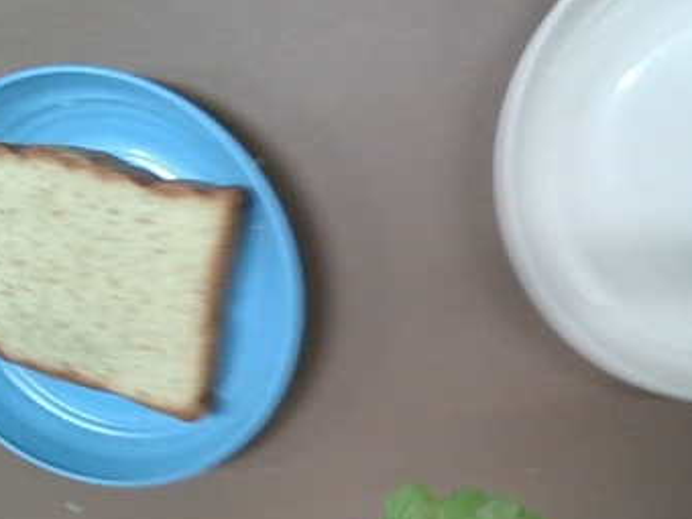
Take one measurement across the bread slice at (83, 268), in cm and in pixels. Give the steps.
True size ≈ 10.9 cm
Edges: (57, 375), (111, 157)
Size in pixels = √((111 − 57)² + (375 − 157)²) = 225 px
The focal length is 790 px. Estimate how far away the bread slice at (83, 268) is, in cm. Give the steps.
Depth = focal length × true size ÷ size in pixels = 790 × 10.9 ÷ 225 = 38.3 cm
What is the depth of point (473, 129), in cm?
34.5
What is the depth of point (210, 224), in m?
0.350
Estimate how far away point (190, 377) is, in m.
0.370
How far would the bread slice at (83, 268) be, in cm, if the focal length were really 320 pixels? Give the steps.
Depth = focal length × true size ÷ size in pixels = 320 × 10.9 ÷ 225 = 15.5 cm
